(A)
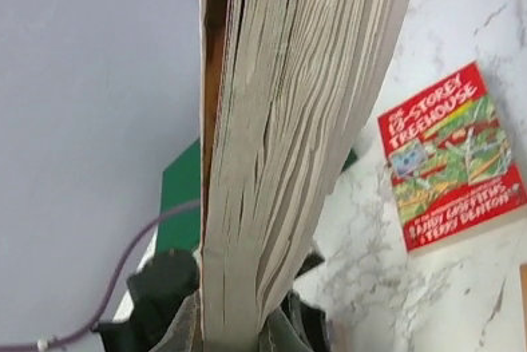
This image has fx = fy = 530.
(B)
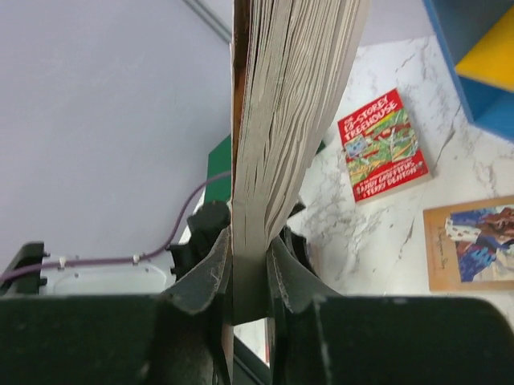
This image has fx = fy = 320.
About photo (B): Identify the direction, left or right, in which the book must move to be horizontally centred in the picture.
Left

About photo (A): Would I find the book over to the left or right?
Right

